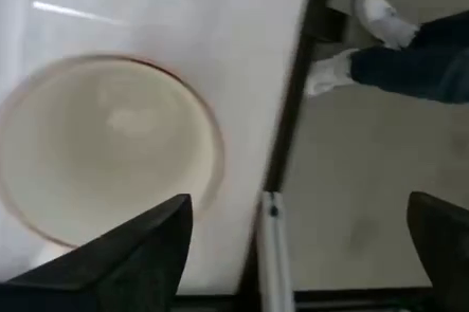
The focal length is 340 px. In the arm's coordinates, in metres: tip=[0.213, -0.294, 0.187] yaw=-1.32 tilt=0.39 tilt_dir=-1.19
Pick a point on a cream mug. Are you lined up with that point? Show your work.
Cream mug: pixel (102, 147)
Going straight down, the gripper lands at: (194, 112)
Error right in the image ≈ -0.060 m
Error up in the image ≈ 0.010 m (as if seen from straight overhead; perspective puts the point's pixel below the landing spot)
Image right, in the arm's axes = (cos(yaw), sin(yaw)) = (cos(-1.32), sin(-1.32)) = (0.248, -0.969)
Image up, in the arm's axes = (-sin(yaw), cos(yaw)) = (0.969, 0.248)
Move = error right · image right + error up · image up = -0.060 · (0.248, -0.969) + 0.010 · (0.969, 0.248) = (-0.005, 0.061) m
New position = tip + move = (0.213, -0.294) + (-0.005, 0.061) = (0.208, -0.233) m
Distance to move = √((-0.005)² + 0.061²) = 0.061 m
Lined up (within 0.02 m)? 0.061 ≥ 0.02, so no
